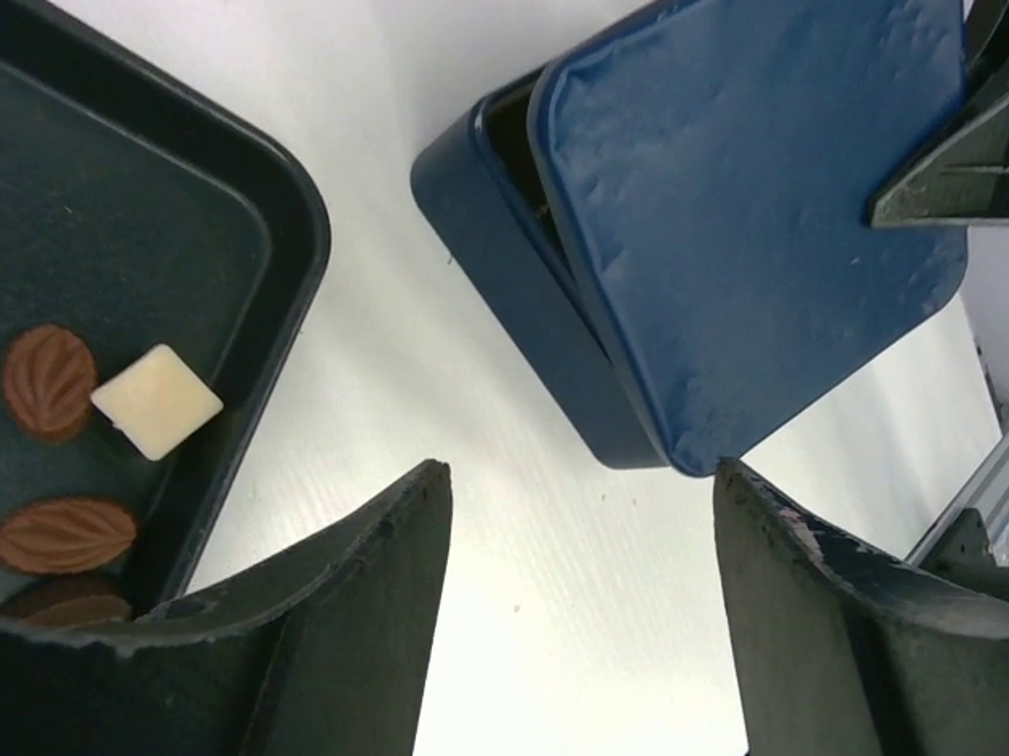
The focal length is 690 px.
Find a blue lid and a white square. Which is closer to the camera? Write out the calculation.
Blue lid: at (731, 119), depth ≈ 24.9 cm
White square: at (157, 400), depth ≈ 21.5 cm
Compare the depths: 21.5 < 24.9
Answer: white square
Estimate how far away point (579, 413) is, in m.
0.33
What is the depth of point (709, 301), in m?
0.28
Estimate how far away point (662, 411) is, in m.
0.28
